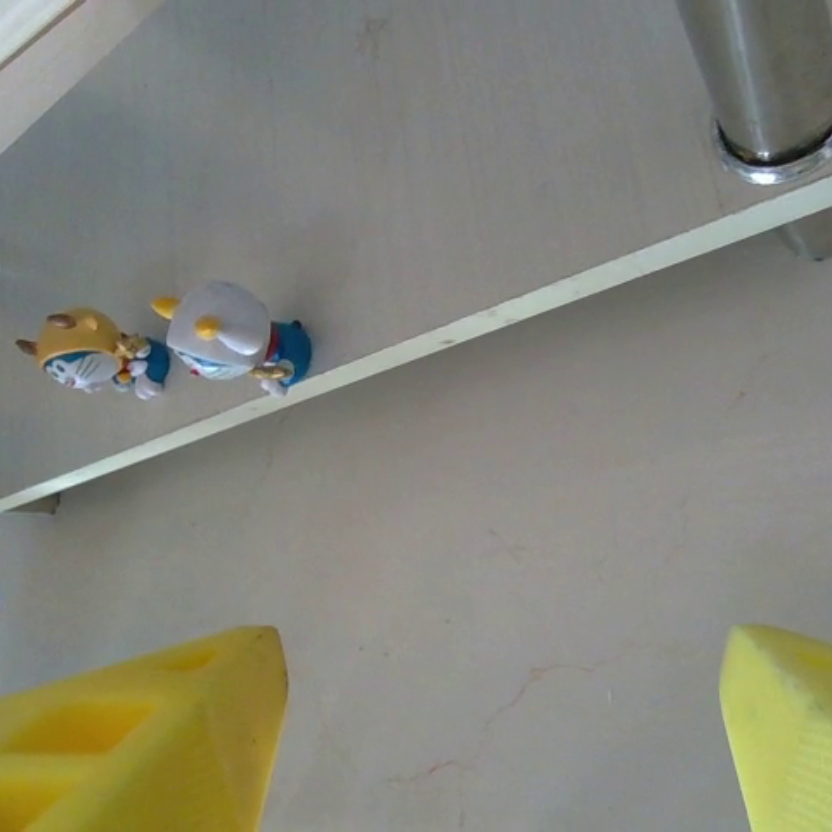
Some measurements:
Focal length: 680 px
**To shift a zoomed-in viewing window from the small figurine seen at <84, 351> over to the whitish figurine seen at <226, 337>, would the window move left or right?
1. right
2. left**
1

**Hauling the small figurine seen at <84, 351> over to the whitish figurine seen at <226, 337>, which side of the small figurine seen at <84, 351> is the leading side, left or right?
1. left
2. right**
2

